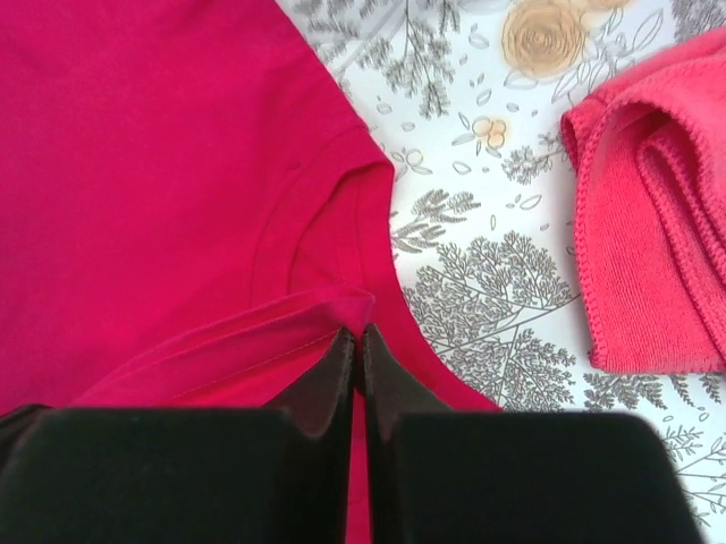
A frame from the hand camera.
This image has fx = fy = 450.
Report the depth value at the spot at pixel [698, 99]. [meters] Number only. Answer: 0.163
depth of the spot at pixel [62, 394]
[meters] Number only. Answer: 0.251
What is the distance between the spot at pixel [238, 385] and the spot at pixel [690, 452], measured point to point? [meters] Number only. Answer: 0.225
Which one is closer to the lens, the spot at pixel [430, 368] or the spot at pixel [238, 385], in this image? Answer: spot at pixel [238, 385]
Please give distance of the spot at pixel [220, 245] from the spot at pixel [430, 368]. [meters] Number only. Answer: 0.126
